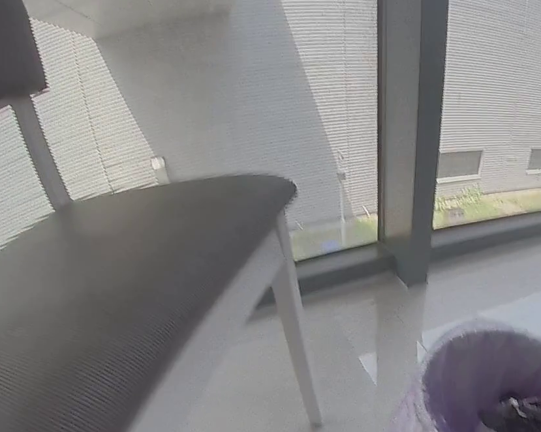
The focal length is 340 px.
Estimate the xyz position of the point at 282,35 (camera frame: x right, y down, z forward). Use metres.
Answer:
(0.007, -0.386, 0.731)

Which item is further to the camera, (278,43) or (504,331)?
(278,43)

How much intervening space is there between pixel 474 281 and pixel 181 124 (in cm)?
82.4

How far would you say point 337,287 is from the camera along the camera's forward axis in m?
0.890

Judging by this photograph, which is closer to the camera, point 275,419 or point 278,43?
point 275,419

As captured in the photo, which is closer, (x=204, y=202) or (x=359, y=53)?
(x=204, y=202)

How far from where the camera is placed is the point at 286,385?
624mm

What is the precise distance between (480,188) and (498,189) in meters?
0.081

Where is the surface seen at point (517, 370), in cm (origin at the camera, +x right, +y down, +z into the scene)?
(33.2, 19.8, 34.4)

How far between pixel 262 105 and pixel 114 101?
1.002 ft

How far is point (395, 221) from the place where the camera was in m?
0.839

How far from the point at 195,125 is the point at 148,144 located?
0.345 ft

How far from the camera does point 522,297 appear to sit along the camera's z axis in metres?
0.704

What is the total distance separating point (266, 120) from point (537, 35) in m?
0.807

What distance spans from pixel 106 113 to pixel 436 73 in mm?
664

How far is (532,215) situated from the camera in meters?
0.994

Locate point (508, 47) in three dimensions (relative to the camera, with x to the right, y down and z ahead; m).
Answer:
(0.599, -0.522, 0.786)

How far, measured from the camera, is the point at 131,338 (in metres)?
0.171

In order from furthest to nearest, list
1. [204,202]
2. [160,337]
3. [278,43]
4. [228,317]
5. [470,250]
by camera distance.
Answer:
[470,250] > [278,43] > [204,202] > [228,317] > [160,337]

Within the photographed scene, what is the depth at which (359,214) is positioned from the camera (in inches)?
35.99

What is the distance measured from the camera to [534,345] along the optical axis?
0.325m

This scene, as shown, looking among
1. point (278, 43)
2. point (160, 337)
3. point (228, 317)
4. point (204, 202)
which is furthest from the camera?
point (278, 43)

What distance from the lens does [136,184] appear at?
0.785m
